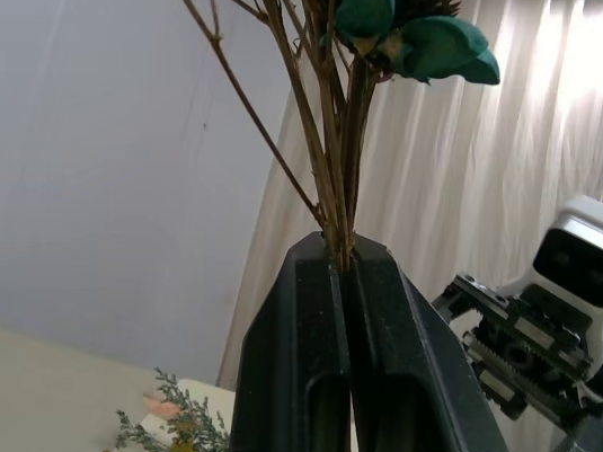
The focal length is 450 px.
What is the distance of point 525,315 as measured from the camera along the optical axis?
0.22 m

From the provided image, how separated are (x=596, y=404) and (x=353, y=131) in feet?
0.67

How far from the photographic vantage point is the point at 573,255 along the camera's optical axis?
0.21 m

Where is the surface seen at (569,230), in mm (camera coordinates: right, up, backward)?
(126, -2, -212)

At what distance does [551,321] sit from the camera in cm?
22.0

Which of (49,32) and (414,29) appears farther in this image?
(49,32)

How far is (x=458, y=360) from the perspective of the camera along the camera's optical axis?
65 mm

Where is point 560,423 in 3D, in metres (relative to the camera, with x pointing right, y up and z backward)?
(0.121, -0.092, -0.211)

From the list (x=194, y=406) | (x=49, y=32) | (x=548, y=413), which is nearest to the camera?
(x=548, y=413)

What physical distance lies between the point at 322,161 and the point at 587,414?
20.2 centimetres

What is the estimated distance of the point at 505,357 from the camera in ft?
0.74

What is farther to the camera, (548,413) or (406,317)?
(548,413)

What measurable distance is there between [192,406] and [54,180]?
539 millimetres

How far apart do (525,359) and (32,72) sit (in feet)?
2.68

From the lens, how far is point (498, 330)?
9.08 inches

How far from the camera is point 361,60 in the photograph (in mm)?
87

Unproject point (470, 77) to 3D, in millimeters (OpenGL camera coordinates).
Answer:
(33, 29, -88)

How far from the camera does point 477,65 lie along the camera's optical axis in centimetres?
8.5

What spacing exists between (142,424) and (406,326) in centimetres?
53.7

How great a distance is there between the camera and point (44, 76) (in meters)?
0.75

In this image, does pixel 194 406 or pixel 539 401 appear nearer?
pixel 539 401

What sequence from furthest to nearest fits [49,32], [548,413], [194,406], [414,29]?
[49,32] > [194,406] > [548,413] > [414,29]
